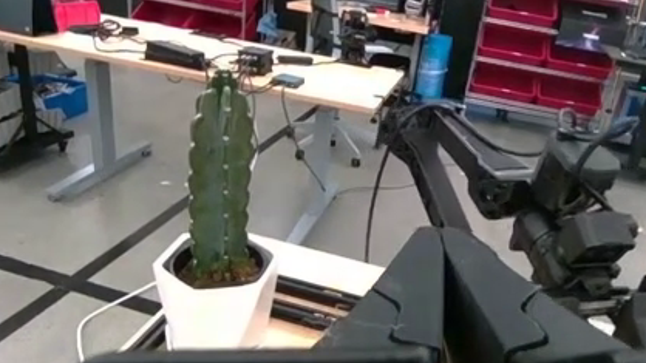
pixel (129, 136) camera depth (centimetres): 342.5
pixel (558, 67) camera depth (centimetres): 388.7
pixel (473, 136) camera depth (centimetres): 61.7
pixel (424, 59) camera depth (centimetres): 397.8
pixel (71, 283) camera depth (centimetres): 210.7
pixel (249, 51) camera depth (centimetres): 231.8
